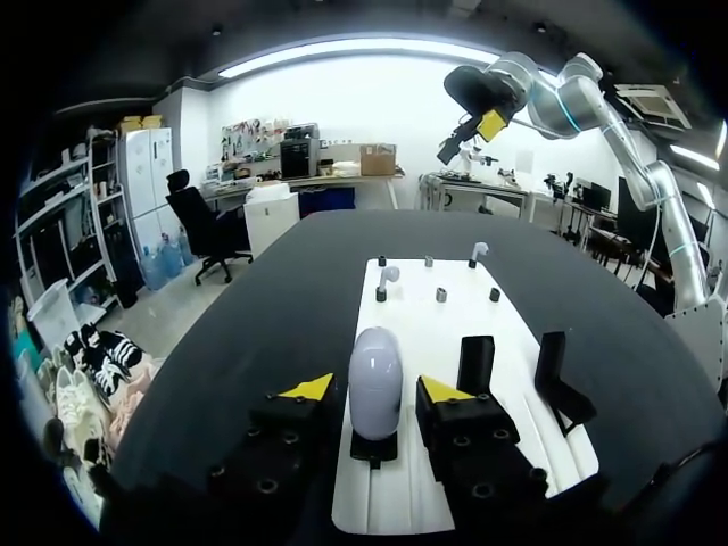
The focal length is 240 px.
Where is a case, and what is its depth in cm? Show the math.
Pixel: (374, 364)
Opposite edges: (348, 384), (402, 384)
Size in the image = 402 - 348 = 54 px
Actual size ≈ 2.2 cm
Distance = focal length * actual size / size in the image = 240 * 2.2 / 54 = 9.8 cm
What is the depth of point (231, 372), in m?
0.159
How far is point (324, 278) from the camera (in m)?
0.297
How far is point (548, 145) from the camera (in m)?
2.352
